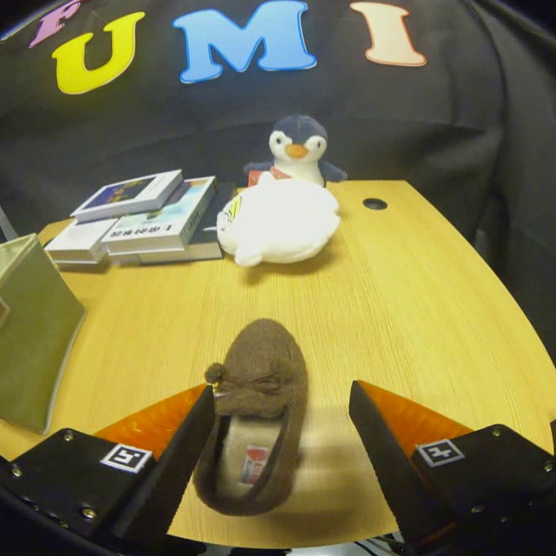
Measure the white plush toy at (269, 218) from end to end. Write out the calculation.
True size ≈ 19.0 cm
Edge pixels: (216, 223), (337, 212)
Size in pixels = √((337 - 216)² + (223 - 212)²) = 121 px
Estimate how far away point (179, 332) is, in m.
0.35
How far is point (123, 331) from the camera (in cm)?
36.3
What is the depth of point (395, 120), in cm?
57.7
